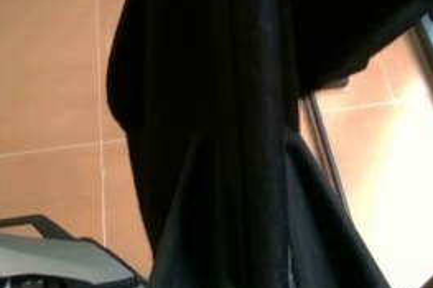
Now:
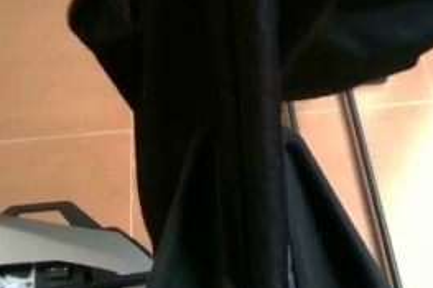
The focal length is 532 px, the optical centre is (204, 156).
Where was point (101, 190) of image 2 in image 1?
[72, 202]
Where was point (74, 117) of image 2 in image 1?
[44, 132]
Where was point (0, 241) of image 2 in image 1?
out of view
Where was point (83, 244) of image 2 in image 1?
[56, 256]
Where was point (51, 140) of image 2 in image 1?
[21, 156]
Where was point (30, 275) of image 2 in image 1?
out of view
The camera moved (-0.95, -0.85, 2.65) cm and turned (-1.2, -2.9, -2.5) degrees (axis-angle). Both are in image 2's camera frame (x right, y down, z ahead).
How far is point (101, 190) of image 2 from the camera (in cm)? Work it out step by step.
Match in image 1: (72, 202)
Lens distortion: small
Corrected for the turn = (72, 202) rotated by (1.2, 2.9, 2.5) degrees = (99, 185)
Disparity in y = 185 - 190 = -5 px, too small to triangulate
Depth ~ 129.1 cm
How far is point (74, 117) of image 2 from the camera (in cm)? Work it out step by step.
Match in image 1: (44, 132)
Lens distortion: small
Corrected for the turn = (44, 132) rotated by (1.2, 2.9, 2.5) degrees = (74, 115)
Disparity in y = 115 - 117 = -2 px, too small to triangulate
Depth ~ 141.1 cm
